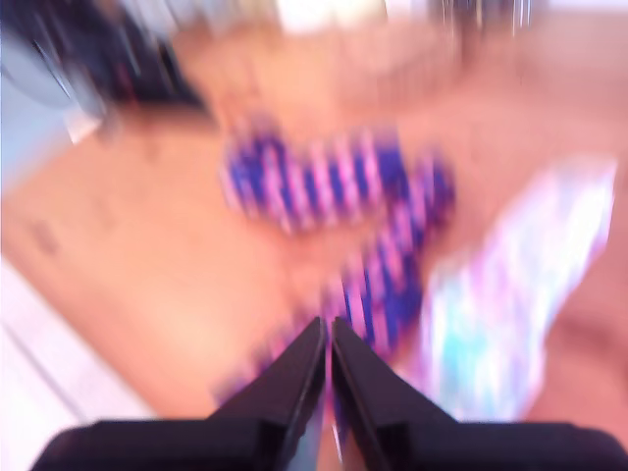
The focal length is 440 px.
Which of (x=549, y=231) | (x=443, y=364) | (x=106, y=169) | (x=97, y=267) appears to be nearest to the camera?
(x=443, y=364)

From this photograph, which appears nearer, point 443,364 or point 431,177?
point 443,364

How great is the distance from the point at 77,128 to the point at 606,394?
0.704 m

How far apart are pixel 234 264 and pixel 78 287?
0.562 ft

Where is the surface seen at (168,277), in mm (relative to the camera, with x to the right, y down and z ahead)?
(-149, 38, 434)

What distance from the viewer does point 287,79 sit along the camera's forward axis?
588 mm

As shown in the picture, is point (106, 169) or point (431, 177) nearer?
point (431, 177)

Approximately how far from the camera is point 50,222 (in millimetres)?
537

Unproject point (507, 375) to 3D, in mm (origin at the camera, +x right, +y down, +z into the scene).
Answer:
(124, 91, 296)

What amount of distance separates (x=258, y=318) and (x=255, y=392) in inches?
11.64

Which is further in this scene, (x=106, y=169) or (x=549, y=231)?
(x=106, y=169)

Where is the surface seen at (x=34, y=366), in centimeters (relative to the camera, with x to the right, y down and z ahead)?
(-25.9, 11.6, 40.4)

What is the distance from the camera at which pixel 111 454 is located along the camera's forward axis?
0.052m

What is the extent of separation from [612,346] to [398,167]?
21.1cm

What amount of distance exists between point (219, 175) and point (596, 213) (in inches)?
14.62

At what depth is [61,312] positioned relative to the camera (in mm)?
444

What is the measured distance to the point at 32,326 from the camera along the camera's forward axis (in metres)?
0.442

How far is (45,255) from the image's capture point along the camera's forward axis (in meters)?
0.502

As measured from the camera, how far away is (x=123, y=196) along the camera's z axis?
0.531m

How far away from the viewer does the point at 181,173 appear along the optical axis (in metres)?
0.528

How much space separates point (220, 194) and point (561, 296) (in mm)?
341

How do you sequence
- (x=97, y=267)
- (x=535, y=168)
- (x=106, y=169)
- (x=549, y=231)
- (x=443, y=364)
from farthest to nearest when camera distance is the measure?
(x=106, y=169)
(x=97, y=267)
(x=535, y=168)
(x=549, y=231)
(x=443, y=364)

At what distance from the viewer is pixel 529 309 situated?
32.1cm
